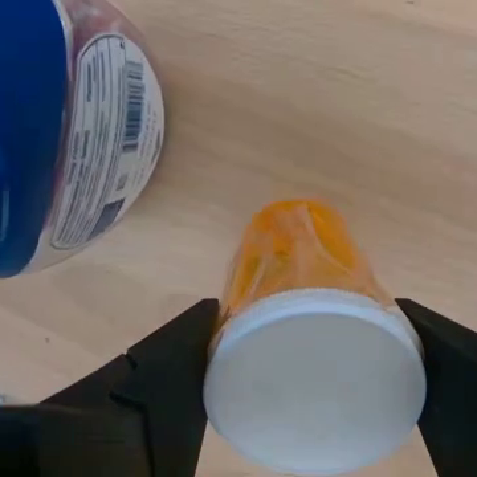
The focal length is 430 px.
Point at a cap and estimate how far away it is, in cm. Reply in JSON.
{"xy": [316, 391], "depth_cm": 8.3}
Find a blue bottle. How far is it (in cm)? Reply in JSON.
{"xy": [5, 104], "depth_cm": 7.9}
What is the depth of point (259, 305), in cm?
8.1
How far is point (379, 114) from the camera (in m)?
0.151
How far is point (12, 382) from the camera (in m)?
0.206
